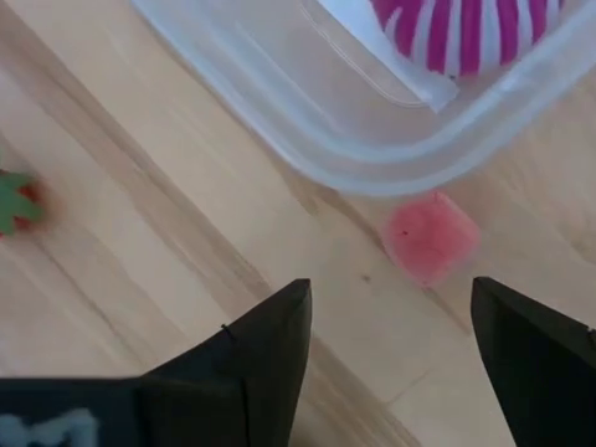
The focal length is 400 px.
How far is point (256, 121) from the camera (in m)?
0.16
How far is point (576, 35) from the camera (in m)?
0.13
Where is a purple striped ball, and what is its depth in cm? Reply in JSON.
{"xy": [462, 36], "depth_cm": 11.1}
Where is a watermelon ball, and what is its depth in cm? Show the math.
Pixel: (431, 234)
Opposite edges: (399, 207), (456, 264)
Size in pixels = sqrt((456 - 399)**2 + (264 - 207)**2) = 81 px
Actual size ~ 2.9 cm
Distance from the camera = focal length * actual size / size in pixels = 400 * 2.9 / 81 = 14.3 cm
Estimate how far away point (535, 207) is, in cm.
14.1
